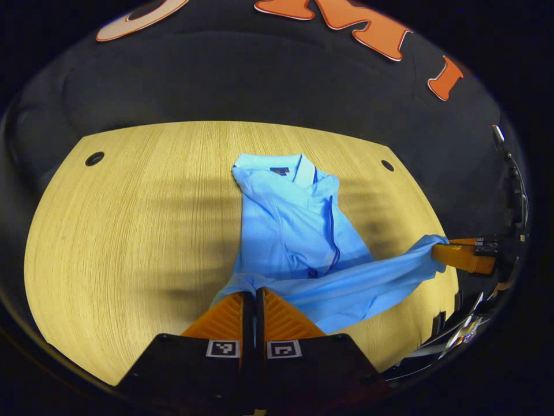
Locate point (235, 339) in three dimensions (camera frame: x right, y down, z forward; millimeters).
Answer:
(-19, 79, 72)

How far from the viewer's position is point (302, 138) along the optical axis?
50.1 centimetres

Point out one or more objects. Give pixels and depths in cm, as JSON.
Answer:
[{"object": "light blue polo shirt", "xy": [297, 231], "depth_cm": 29.0}, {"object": "wooden table", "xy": [127, 231], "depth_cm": 22.2}]

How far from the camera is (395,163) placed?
0.585m

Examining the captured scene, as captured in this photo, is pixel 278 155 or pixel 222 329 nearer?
pixel 222 329

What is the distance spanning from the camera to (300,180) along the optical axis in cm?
37.2

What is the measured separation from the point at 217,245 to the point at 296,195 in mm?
169

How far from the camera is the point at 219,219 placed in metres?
0.279

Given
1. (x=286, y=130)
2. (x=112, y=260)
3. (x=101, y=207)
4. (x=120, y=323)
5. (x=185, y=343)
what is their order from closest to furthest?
(x=185, y=343) < (x=120, y=323) < (x=112, y=260) < (x=101, y=207) < (x=286, y=130)

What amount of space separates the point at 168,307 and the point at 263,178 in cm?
27.7

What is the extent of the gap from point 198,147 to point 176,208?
0.650ft

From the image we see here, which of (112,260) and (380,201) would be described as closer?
(112,260)

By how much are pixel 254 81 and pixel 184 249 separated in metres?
0.409

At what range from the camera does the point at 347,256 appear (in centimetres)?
27.8

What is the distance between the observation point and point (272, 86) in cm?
34.1

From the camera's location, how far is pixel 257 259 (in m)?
0.246

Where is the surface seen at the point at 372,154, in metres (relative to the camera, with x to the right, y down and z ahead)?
(0.340, -0.212, 0.564)

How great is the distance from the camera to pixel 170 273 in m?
0.206
